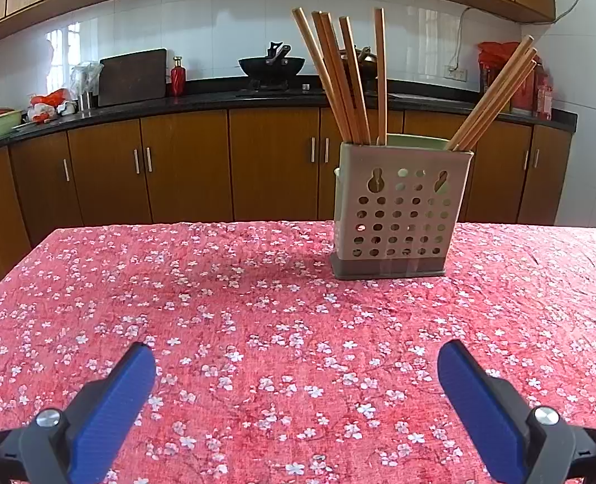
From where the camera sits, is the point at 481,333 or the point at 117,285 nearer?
the point at 481,333

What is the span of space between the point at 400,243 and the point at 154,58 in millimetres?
1837

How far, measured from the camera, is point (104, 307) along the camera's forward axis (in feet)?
0.98

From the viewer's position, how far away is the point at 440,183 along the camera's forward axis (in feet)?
1.02

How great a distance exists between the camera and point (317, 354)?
257mm

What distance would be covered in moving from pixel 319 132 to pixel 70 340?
129.2 cm

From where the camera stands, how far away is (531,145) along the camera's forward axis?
148.0cm

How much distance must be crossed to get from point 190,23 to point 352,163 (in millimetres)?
1831

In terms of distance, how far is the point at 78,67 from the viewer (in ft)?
4.77

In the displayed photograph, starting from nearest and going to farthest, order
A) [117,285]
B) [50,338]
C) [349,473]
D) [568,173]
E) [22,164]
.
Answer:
1. [349,473]
2. [50,338]
3. [117,285]
4. [22,164]
5. [568,173]

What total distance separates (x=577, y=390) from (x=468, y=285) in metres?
0.17

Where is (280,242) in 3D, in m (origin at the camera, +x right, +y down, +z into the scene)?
(-0.022, 0.000, 0.431)

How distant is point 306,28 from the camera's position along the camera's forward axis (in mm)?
219

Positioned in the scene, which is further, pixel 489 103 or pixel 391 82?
pixel 391 82

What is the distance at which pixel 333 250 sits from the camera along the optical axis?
379 mm

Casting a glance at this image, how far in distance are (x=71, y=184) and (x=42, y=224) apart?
0.31m

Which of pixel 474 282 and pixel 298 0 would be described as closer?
pixel 474 282

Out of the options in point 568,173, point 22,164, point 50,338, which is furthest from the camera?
point 568,173

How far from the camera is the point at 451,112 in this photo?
4.564 feet

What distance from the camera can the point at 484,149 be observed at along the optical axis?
1480 mm

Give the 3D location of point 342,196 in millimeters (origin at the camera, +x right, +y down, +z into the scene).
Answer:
(42, -43, 321)

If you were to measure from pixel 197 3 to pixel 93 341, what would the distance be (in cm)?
193.6

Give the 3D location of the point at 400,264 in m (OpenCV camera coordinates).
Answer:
(0.109, 0.023, 0.354)
